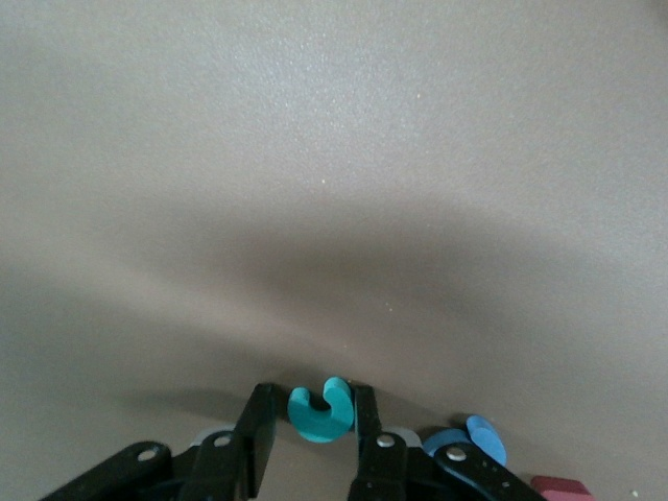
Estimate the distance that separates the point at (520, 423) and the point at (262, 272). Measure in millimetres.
approx. 116 mm
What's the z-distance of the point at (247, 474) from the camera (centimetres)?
approx. 12 cm
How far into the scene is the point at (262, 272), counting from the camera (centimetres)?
approx. 15 cm
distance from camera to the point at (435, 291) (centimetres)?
approx. 15 cm
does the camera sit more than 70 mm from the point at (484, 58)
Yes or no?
yes
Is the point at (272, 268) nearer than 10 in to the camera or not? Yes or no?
yes
